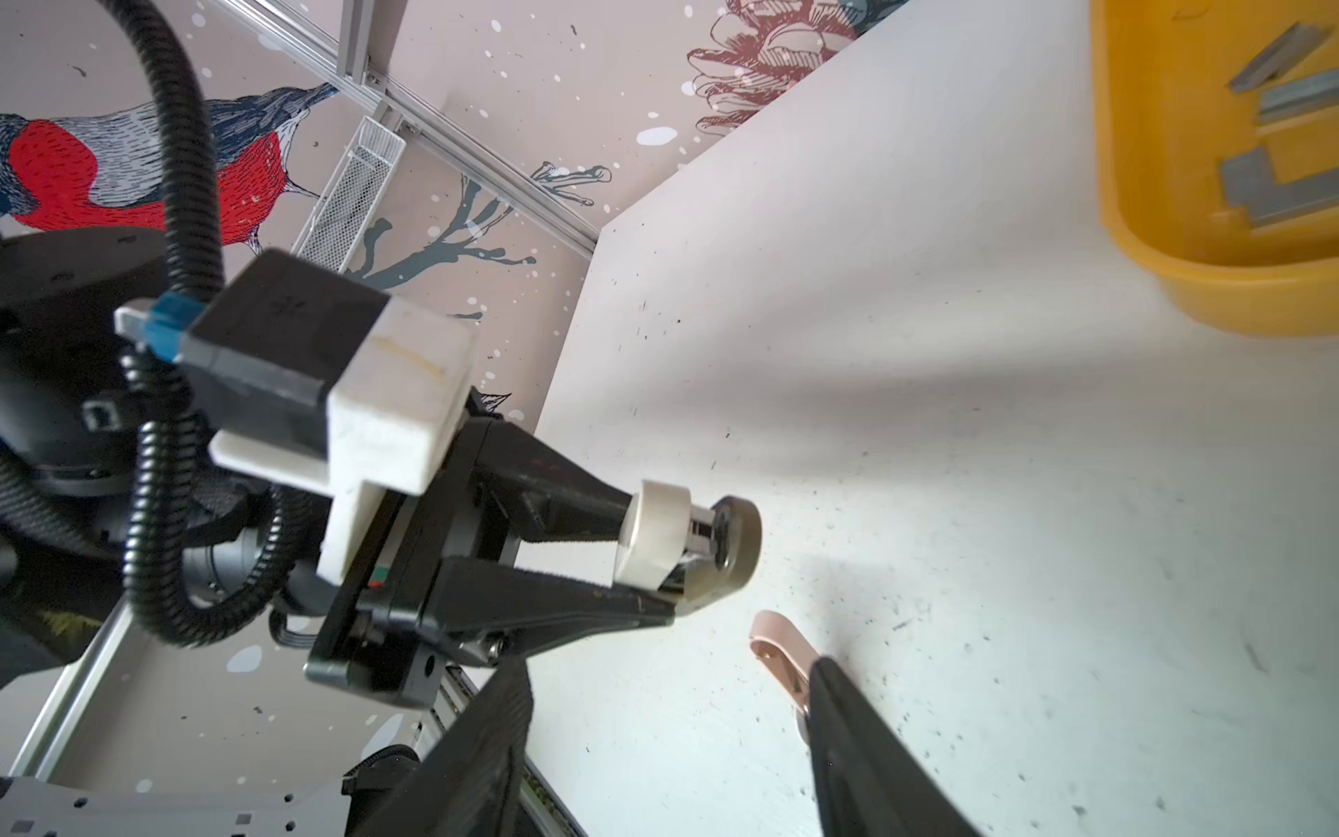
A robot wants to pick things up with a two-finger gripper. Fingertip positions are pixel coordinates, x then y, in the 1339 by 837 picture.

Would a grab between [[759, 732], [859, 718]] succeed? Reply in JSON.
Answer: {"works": false, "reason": "misses"}

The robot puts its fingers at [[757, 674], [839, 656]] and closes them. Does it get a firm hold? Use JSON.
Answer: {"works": true}

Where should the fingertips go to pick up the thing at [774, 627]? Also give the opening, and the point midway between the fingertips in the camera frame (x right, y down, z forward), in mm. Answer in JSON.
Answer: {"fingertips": [[751, 665], [842, 644]], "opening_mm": 58, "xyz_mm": [66, 120, 247]}

